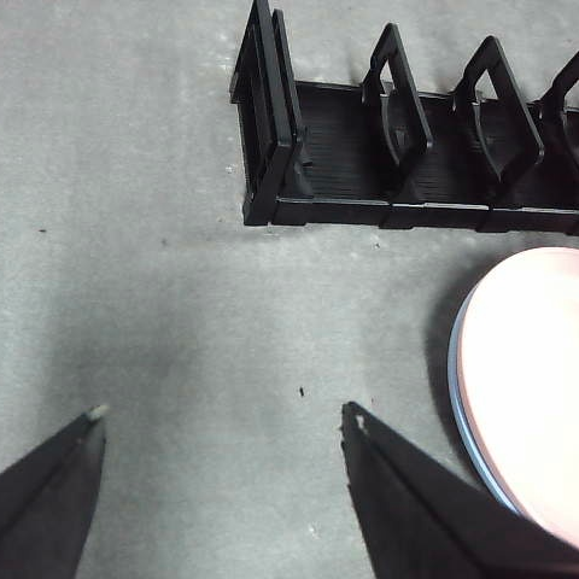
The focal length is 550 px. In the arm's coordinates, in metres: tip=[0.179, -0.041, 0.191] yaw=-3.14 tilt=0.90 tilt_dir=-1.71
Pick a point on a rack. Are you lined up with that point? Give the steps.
Rack: pixel (382, 153)
Where the gripper would land, going straight down: (165, 528)
Offset right in the image ≈ 0.138 m
Offset up in the image ≈ 0.244 m
Image right, in the arm's axes = (cos(yaw), sin(yaw)) = (cos(-3.14), sin(-3.14)) = (-1.000, -0.002)
Image up, in the arm's axes = (-sin(yaw), cos(yaw)) = (0.002, -1.000)
Move = offset right · image right + offset up · image up = 0.138 · (-1.000, -0.002) + 0.244 · (0.002, -1.000) = (-0.138, -0.244) m
New position = tip + move = (0.179, -0.041) + (-0.138, -0.244) = (0.041, -0.285) m
Length of the move = √((-0.138)² + (-0.244)²) = 0.280 m
Lined up (within 0.02 m)? 0.280 ≥ 0.02, so no
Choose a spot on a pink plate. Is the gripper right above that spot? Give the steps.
Pink plate: pixel (531, 334)
Where the gripper would land, going straight down: (165, 528)
Offset right in the image ≈ 0.234 m
Offset up in the image ≈ 0.123 m
Image right, in the arm's axes = (cos(yaw), sin(yaw)) = (cos(-3.14), sin(-3.14)) = (-1.000, -0.002)
Image up, in the arm's axes = (-sin(yaw), cos(yaw)) = (0.002, -1.000)
Move = offset right · image right + offset up · image up = 0.234 · (-1.000, -0.002) + 0.123 · (0.002, -1.000) = (-0.234, -0.123) m
New position = tip + move = (0.179, -0.041) + (-0.234, -0.123) = (-0.055, -0.164) m
Length of the move = √((-0.234)² + (-0.123)²) = 0.264 m
Lined up (within 0.02 m)? 0.264 ≥ 0.02, so no
